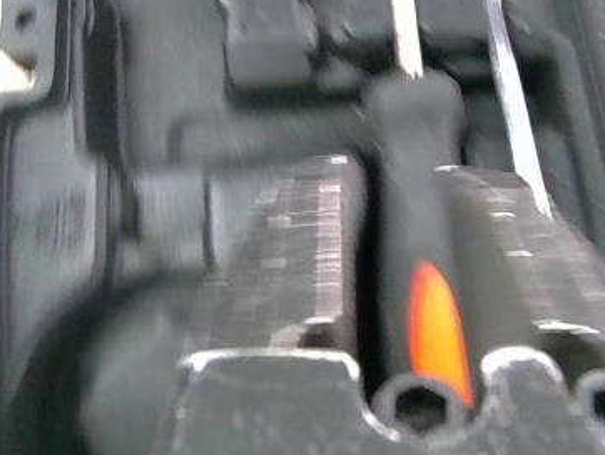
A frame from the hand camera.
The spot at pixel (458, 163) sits 13.8 cm from the camera.
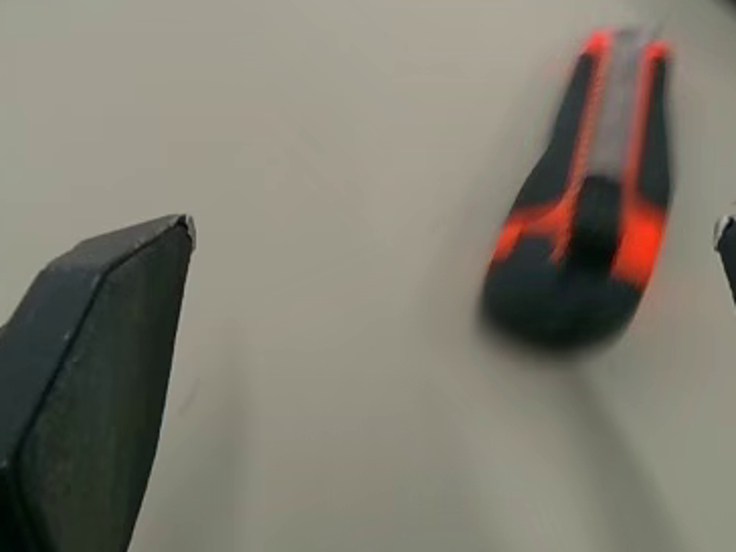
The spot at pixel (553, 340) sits 17.6 cm from the camera.
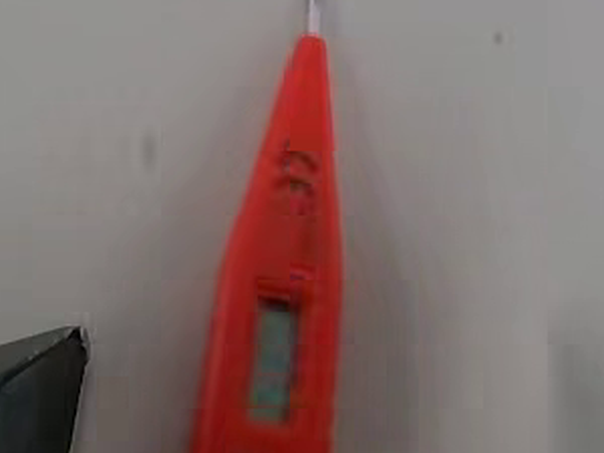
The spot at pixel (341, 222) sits 12.5 cm from the camera.
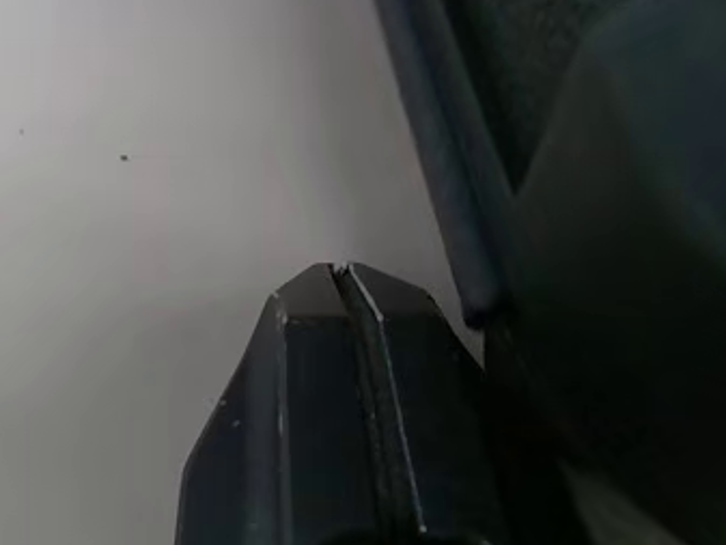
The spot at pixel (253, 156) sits 11.4 cm from the camera.
